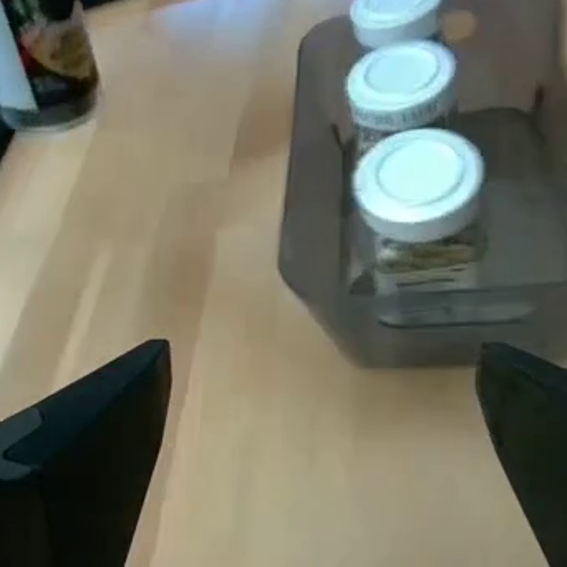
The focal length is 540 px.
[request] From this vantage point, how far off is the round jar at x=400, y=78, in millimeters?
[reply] Around 223 millimetres
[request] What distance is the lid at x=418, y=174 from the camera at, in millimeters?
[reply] Around 192 millimetres
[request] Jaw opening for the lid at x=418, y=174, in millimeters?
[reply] Around 44 millimetres
